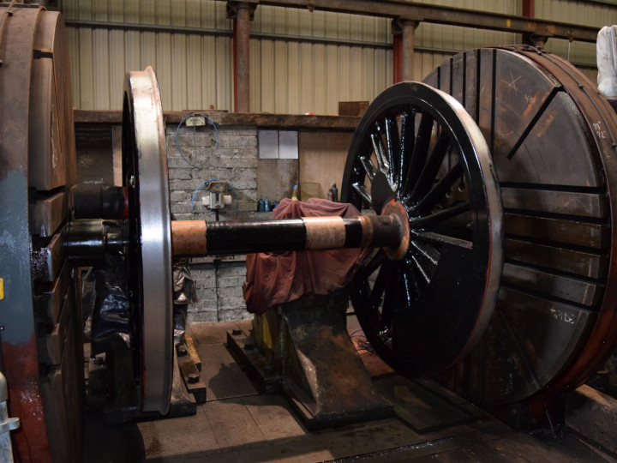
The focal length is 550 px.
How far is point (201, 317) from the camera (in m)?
5.19
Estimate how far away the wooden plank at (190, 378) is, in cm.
313.3
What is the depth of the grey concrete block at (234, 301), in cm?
528.1
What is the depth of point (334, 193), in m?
5.96
